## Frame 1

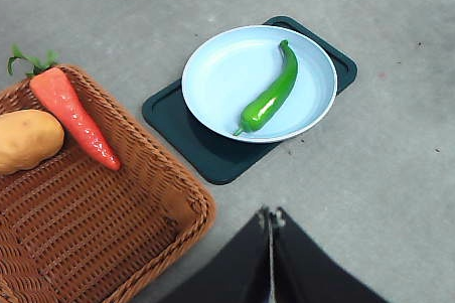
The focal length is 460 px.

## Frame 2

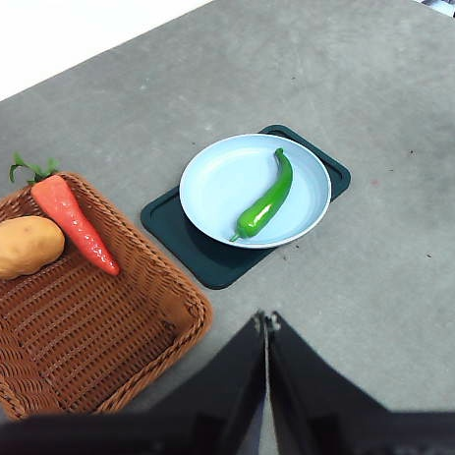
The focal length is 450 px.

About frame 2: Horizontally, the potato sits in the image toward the left.
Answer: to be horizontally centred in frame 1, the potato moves right.
